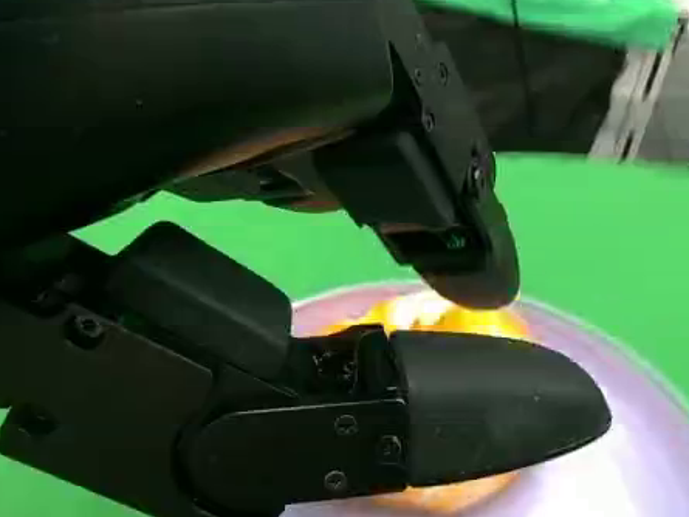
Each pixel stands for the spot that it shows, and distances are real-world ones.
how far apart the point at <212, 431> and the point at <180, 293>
2.0 cm

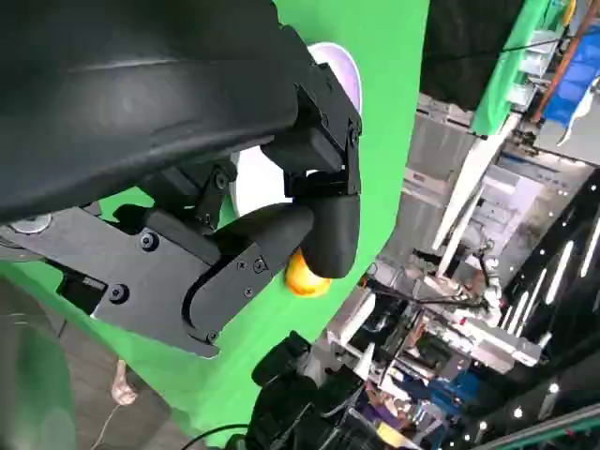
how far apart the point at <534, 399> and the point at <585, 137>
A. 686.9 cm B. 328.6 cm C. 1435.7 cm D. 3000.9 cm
B

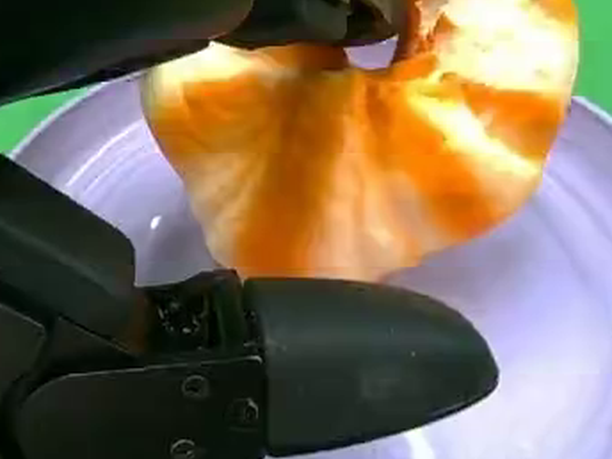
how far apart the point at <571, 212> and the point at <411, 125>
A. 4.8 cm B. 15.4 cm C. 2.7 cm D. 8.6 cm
D

